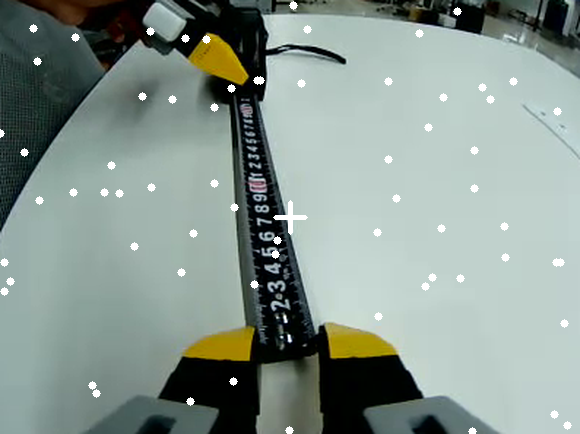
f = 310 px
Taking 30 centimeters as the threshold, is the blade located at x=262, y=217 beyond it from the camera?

nope

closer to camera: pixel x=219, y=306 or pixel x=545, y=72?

Pixel x=219, y=306, it seems.

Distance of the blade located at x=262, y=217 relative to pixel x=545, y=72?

That's roughly 79.7 centimeters.

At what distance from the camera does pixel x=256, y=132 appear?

Pixel x=256, y=132 sits about 22.4 centimeters away.

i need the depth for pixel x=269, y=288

Somewhere near 13.5 centimeters.

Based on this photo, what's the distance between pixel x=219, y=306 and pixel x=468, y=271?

Approximately 13.8 centimeters.

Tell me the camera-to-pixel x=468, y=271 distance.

Close to 15.7 centimeters.

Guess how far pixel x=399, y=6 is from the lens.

Roughly 385.4 centimeters.

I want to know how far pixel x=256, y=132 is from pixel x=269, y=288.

Estimated: 13.1 centimeters.

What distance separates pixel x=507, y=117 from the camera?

It's roughly 29.3 centimeters from the lens.

